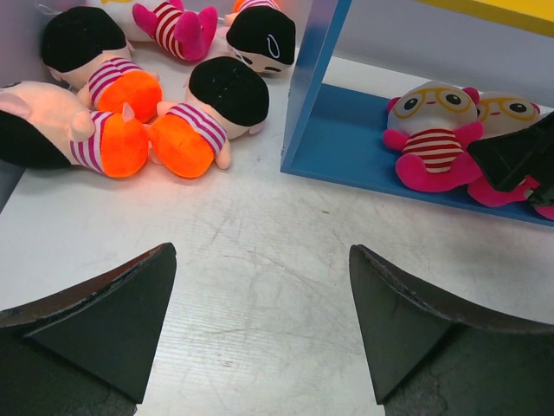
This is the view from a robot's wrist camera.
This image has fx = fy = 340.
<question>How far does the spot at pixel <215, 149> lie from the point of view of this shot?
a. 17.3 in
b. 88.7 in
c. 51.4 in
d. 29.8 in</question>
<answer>a</answer>
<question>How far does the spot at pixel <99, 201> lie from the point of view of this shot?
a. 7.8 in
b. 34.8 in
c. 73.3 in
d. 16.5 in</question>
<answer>d</answer>
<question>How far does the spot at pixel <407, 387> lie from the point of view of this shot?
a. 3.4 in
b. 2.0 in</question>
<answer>a</answer>
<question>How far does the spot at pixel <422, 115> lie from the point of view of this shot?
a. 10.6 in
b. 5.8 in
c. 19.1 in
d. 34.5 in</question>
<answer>c</answer>
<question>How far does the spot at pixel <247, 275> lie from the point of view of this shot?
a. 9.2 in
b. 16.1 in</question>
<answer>b</answer>
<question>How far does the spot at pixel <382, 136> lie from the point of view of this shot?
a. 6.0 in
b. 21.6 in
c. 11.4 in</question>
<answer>b</answer>
